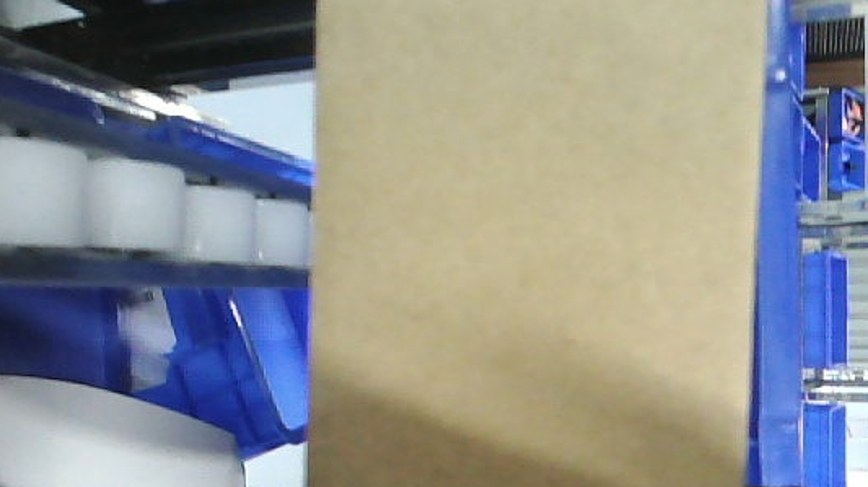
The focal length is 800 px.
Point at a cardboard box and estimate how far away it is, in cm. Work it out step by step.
Pixel: (536, 336)
Opposite edges: (313, 345), (749, 357)
Apparent size = √((749 - 313)² + (357 - 345)²) = 436 px
Real size ≈ 4.9 cm
Depth = focal length × real size / apparent size = 800 × 4.9 / 436 = 9.0 cm
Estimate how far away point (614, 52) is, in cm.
8.6
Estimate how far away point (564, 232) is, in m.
0.088
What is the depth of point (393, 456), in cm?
9.2
